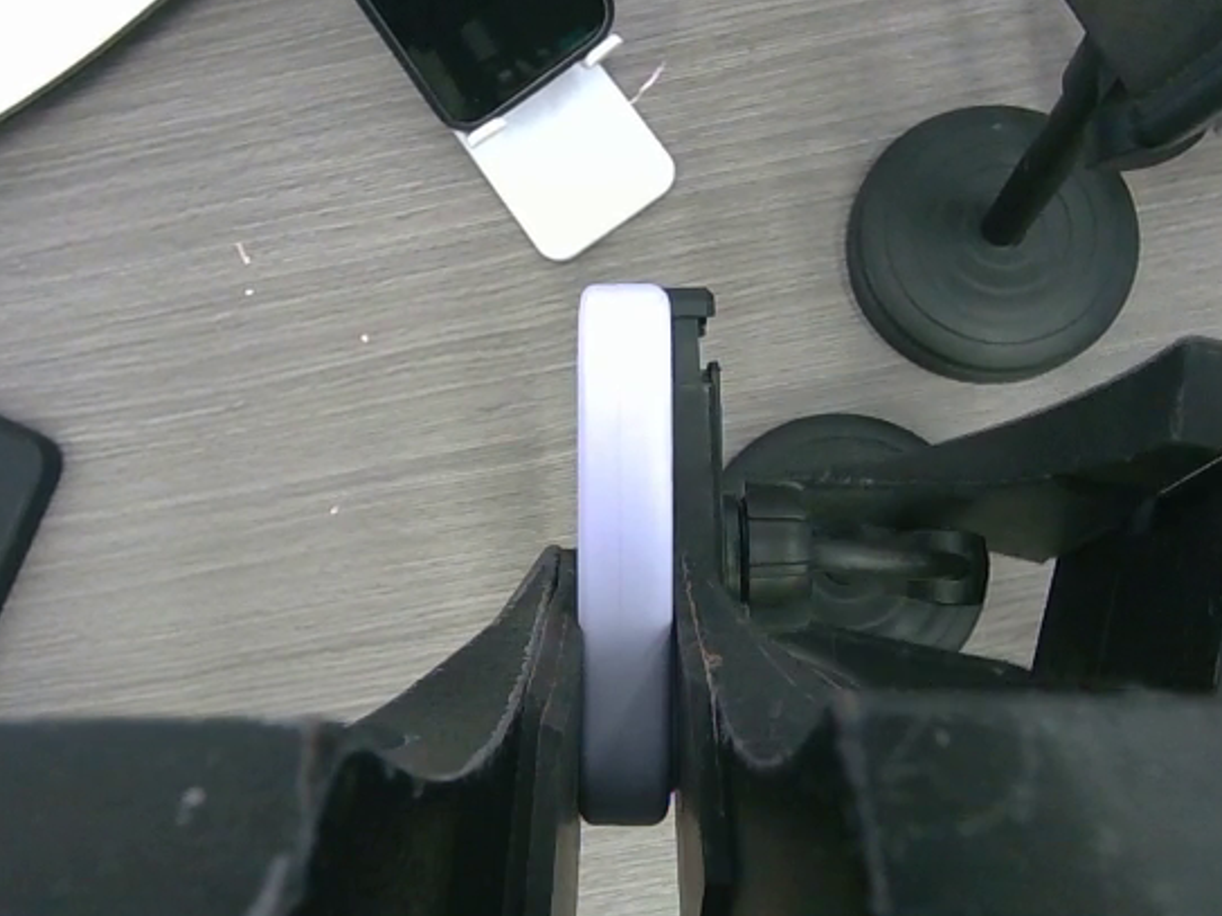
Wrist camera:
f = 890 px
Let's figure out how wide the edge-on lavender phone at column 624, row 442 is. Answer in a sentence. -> From the image, the width of the edge-on lavender phone at column 624, row 442 is estimated at 13 millimeters.
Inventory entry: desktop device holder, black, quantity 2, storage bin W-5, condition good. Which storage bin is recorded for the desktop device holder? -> Storage bin W-5.
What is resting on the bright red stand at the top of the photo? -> The stand is white, not red; it holds a black-screened device.
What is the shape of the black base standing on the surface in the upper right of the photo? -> The black base is circular.
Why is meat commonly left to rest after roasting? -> Resting allows the juices to redistribute, so that less liquid is lost when the meat is carved.
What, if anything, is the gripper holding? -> The gripper is holding a slim, pale lavender object with rounded corners, seen edge-on.
